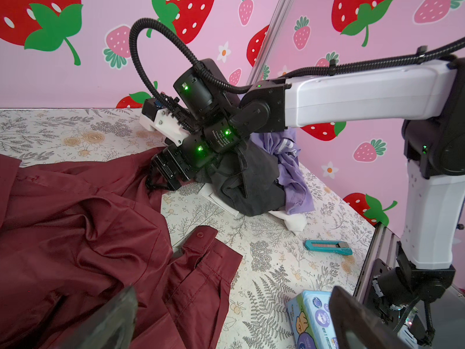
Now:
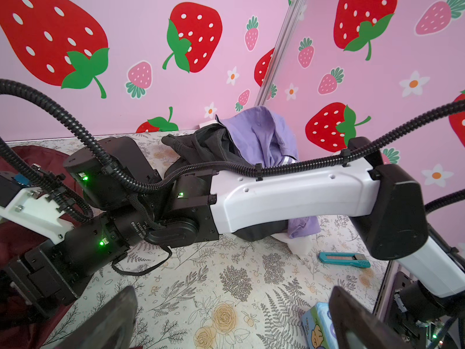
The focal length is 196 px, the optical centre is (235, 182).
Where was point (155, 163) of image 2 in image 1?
[139, 142]
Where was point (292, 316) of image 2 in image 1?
[277, 302]
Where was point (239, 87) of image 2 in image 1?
[230, 65]
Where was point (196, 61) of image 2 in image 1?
[184, 31]
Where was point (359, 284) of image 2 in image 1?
[341, 271]
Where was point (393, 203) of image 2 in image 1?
moved
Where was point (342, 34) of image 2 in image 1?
[341, 15]
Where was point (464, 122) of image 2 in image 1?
hidden
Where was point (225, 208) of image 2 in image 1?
moved
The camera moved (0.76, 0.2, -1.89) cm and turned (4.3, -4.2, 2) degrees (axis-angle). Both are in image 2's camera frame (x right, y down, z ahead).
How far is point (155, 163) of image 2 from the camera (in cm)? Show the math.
Same point in image 1: (139, 142)
Lens distortion: small
Corrected for the turn = (139, 142) rotated by (-4.3, 4.2, -2) degrees = (156, 161)
Parallax in y = 161 - 163 = -2 px, too small to triangulate
Depth ~ 52.3 cm
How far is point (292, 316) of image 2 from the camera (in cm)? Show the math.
Same point in image 1: (277, 302)
Lens distortion: small, but non-square pixels can throw off triangulation
Depth ~ 34.1 cm
